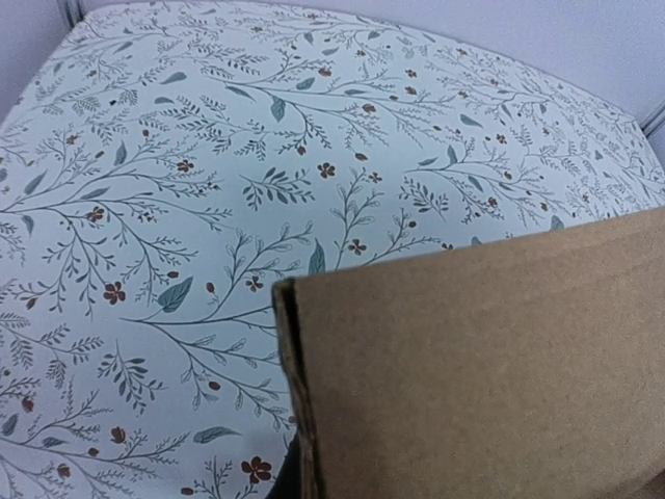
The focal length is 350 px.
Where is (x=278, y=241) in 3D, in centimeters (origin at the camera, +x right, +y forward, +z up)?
(-3.9, 27.6, 0.2)

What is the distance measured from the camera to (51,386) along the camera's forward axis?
0.624ft

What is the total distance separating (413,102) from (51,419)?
46.7 centimetres

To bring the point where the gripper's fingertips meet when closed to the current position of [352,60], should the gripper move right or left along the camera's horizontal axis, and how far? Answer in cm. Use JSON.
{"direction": "right", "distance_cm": 2.9}

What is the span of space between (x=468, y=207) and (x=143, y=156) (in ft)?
1.025

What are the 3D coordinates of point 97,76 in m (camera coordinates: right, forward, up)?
(-0.278, 0.330, 0.201)

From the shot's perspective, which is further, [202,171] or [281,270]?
[202,171]

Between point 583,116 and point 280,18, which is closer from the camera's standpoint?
point 280,18

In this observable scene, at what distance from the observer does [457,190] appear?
33.5cm

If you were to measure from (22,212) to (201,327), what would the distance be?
8.35 inches

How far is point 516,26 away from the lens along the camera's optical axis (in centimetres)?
45.9

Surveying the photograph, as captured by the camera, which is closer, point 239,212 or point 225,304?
point 225,304

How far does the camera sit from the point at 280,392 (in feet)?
0.741

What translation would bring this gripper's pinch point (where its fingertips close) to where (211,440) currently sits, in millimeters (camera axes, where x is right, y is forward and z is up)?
(-78, 110, -77)

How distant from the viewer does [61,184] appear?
0.262m

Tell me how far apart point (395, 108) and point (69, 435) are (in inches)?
17.04

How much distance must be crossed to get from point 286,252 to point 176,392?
0.437 feet

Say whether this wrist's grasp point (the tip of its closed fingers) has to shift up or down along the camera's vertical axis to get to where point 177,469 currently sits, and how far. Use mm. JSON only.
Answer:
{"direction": "down", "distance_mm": 96}

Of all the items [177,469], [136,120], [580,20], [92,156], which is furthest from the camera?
[580,20]

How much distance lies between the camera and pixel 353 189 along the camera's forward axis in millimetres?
312

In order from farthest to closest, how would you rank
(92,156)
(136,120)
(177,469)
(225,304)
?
(136,120), (92,156), (225,304), (177,469)

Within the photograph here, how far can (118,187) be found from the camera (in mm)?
272

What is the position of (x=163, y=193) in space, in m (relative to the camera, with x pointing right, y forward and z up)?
(-0.141, 0.277, 0.043)

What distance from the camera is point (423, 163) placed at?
343 mm

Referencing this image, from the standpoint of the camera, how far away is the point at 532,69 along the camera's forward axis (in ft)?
1.693

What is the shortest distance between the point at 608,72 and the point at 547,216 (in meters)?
0.460

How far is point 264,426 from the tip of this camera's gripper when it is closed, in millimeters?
145
